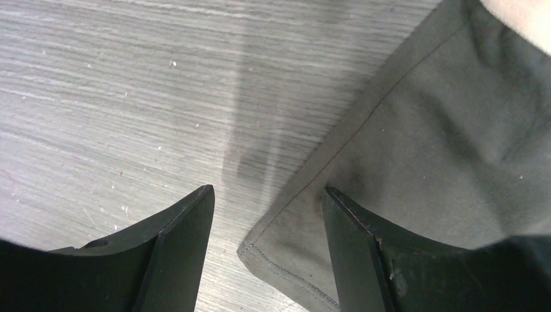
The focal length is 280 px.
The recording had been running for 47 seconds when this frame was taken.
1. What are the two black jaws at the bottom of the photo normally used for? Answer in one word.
Grasping
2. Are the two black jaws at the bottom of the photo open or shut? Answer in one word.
Open
3. How far left or right should I steer the arm to line up with the cloth @ (442, 143), in centimeters?
8.0 centimetres right
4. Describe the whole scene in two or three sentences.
A dark grey cloth with a hemmed edge lies on a grey surface with a wood-grain pattern, filling much of the right side of the view. Two black fingers reach in from the bottom edge, one over the bare surface and one over the cloth. Part of a pale object shows in the top right corner.
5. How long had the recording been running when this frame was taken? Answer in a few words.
47 seconds
